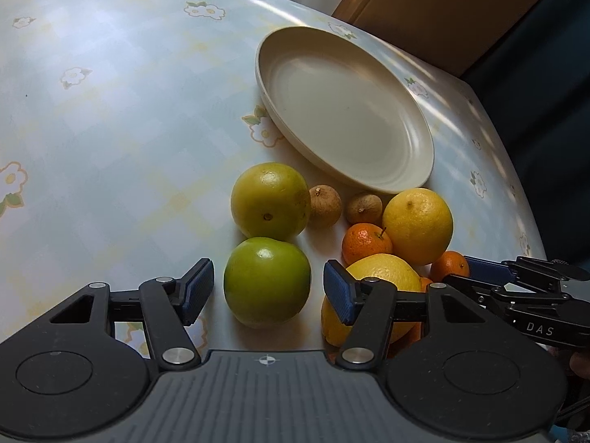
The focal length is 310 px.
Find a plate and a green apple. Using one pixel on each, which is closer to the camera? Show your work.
Plate: pixel (333, 100), depth: about 28.0 cm
Green apple: pixel (268, 275), depth: about 13.1 cm
Depths: 13.1 < 28.0
Closer to the camera: green apple
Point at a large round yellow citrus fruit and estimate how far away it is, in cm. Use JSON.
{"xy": [417, 220], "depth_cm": 19.1}
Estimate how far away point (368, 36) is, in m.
0.413
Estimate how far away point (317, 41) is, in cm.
29.5
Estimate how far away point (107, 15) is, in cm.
22.7
